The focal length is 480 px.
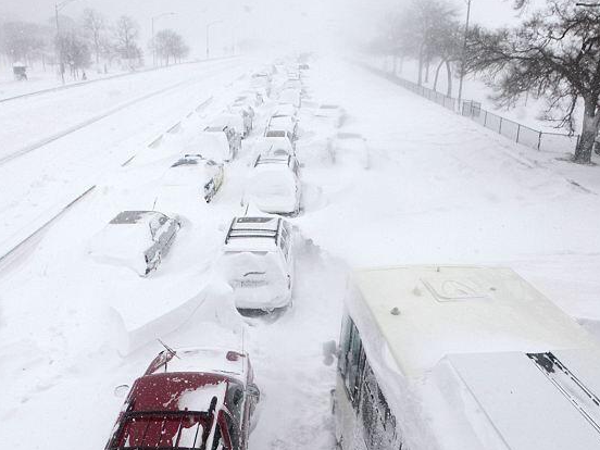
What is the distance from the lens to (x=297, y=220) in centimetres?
1335

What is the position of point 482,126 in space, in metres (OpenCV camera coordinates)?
(10.44, -5.64, 27.40)

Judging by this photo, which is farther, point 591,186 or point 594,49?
point 594,49

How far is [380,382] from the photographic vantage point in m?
4.31

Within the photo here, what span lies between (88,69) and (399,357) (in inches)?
2947

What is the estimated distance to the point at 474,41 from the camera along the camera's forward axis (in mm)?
21937

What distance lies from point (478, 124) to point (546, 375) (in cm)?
2682

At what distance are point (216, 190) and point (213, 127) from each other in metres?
6.82

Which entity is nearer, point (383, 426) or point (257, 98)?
point (383, 426)

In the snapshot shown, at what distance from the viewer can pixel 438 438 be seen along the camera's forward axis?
3351 millimetres

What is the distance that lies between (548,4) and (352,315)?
2273cm

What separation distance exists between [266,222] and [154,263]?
2.93 metres

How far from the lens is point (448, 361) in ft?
12.7

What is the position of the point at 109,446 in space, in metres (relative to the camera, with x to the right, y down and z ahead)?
(-1.94, 2.25, 4.84)

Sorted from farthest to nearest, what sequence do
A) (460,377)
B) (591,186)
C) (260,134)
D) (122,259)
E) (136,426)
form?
(260,134), (591,186), (122,259), (136,426), (460,377)

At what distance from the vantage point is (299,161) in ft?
63.3

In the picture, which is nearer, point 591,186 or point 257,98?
point 591,186

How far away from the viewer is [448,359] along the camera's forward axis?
3.87m

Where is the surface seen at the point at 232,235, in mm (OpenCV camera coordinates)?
(-1359, 205, 9525)

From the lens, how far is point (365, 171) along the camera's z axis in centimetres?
1822

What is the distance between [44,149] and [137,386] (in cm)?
2151

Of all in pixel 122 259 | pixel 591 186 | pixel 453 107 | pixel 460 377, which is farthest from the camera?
pixel 453 107

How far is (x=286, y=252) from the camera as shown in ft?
31.9
